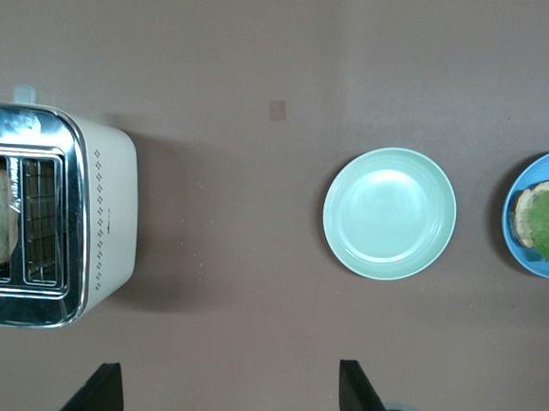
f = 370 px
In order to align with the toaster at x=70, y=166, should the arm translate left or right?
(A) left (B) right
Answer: (A)
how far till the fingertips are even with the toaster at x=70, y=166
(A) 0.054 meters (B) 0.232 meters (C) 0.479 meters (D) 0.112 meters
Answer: (B)
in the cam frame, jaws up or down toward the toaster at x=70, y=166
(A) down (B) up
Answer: (B)
